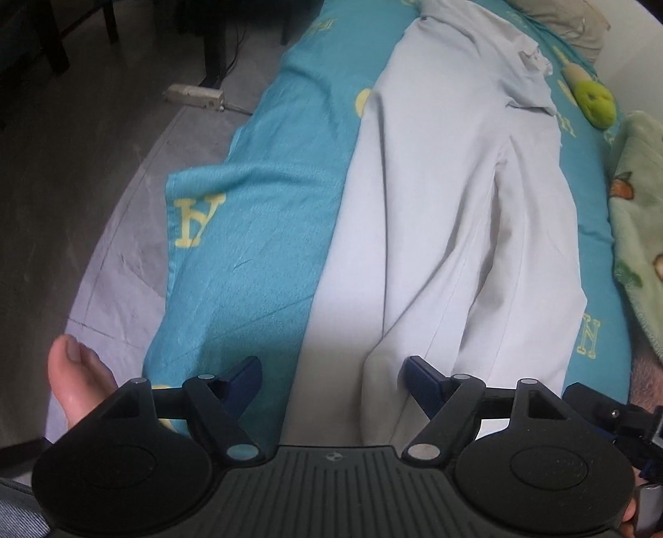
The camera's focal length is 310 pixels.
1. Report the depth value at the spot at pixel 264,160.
The camera is separated from the spot at pixel 264,160 by 0.201 m.
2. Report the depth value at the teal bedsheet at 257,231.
The camera is separated from the teal bedsheet at 257,231 by 0.193 m.
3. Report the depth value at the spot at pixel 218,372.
The camera is separated from the spot at pixel 218,372 by 0.168 m.
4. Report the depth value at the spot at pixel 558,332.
The camera is separated from the spot at pixel 558,332 by 0.210 m.
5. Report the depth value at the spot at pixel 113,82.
The camera is separated from the spot at pixel 113,82 by 0.613 m.
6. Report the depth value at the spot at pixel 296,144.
The camera is separated from the spot at pixel 296,144 by 0.218 m.
